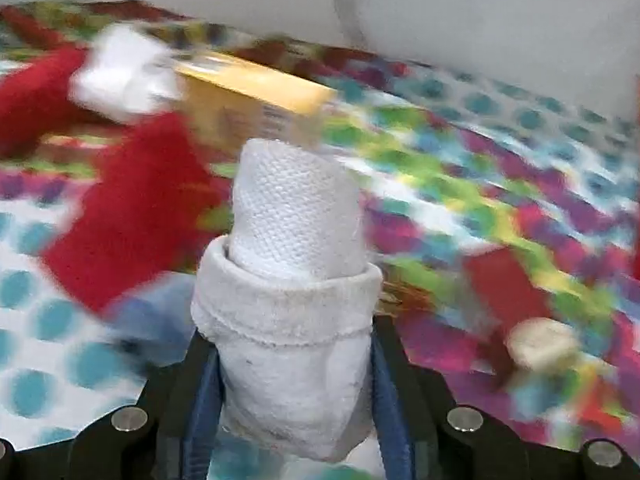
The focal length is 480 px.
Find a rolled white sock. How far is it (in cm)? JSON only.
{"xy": [291, 300], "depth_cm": 9.4}
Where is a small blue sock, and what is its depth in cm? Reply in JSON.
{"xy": [152, 319], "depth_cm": 15.7}
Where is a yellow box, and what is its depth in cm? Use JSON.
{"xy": [253, 101], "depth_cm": 24.9}
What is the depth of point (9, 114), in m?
0.270
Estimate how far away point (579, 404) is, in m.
0.173
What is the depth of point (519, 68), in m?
0.334
